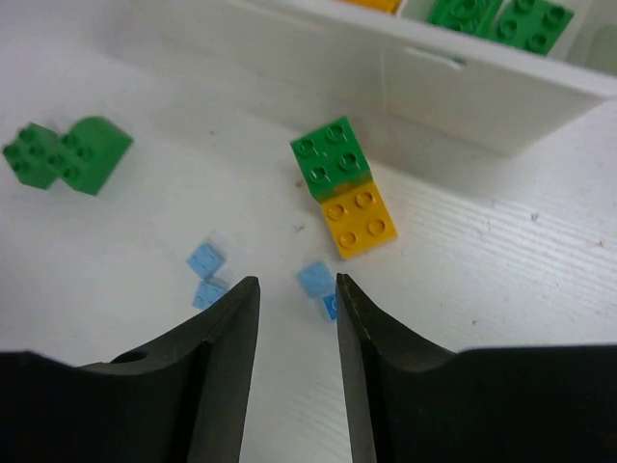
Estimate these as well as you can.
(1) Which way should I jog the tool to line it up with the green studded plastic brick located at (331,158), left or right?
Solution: right
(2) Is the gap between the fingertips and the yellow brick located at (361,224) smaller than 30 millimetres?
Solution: no
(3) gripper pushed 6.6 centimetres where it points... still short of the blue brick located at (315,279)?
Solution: no
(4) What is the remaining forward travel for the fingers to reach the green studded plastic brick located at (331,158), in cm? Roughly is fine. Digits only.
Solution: 7
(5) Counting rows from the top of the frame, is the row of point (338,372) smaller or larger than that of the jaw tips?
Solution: larger
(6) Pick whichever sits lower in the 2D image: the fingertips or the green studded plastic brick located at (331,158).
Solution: the fingertips
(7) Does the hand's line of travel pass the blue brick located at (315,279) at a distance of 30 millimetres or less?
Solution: no
